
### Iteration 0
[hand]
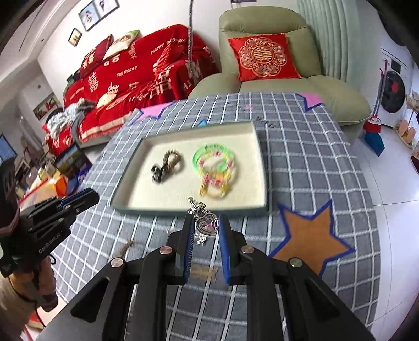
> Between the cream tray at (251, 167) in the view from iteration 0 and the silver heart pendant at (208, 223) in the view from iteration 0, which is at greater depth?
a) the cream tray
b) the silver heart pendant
a

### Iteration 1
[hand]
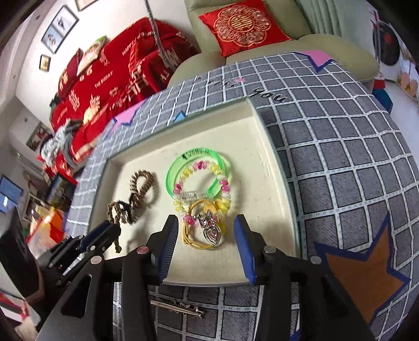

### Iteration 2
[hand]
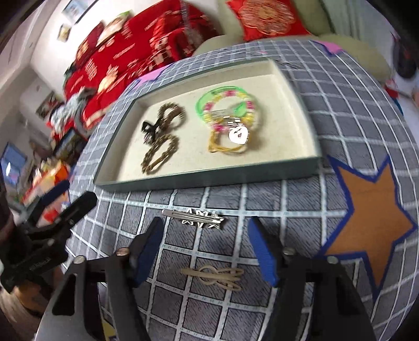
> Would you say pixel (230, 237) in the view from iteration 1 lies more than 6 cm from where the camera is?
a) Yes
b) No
a
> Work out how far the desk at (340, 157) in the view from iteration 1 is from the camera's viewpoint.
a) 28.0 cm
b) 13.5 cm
b

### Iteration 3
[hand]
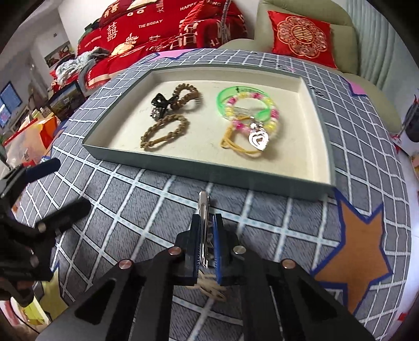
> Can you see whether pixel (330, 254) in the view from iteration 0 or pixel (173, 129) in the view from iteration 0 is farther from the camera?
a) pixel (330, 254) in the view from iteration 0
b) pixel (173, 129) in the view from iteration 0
b
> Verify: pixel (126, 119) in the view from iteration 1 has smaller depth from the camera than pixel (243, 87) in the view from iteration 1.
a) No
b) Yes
a
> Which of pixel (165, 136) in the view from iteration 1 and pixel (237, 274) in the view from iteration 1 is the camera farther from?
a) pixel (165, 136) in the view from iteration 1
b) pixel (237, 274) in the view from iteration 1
a
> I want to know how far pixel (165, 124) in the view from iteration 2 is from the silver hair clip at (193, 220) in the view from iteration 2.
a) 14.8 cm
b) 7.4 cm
a
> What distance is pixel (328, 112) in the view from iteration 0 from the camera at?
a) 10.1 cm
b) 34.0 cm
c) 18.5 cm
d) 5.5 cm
b
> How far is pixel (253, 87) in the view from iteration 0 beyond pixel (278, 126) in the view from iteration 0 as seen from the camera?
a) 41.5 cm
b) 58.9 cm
a
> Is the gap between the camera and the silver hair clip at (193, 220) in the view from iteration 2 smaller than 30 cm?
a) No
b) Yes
b
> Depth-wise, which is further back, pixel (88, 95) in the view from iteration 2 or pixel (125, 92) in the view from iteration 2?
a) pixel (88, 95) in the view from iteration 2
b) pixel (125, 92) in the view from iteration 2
a
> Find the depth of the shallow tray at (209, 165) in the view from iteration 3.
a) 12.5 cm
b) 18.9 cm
a
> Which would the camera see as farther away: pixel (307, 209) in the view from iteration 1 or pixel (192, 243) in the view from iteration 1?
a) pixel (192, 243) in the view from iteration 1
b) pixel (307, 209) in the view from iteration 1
a
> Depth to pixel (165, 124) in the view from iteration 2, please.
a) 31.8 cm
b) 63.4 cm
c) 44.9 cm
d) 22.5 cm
d
